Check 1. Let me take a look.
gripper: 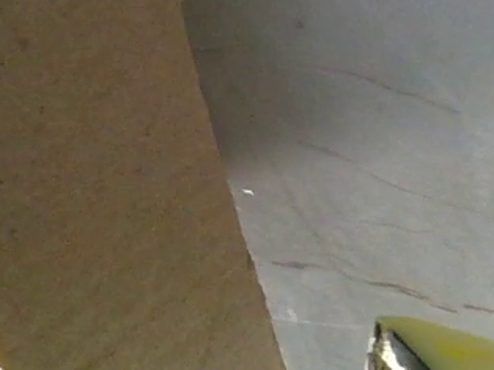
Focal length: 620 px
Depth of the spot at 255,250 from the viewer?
14.6 centimeters
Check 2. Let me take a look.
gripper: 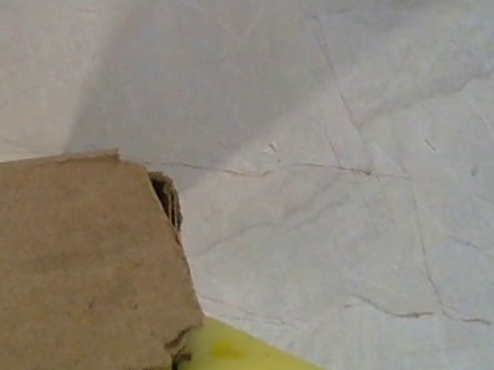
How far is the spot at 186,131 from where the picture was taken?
22.5 centimeters
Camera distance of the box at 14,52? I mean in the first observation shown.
7.1 centimeters
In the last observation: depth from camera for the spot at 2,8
21.7 centimeters
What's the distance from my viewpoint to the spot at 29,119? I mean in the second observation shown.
22.4 centimeters
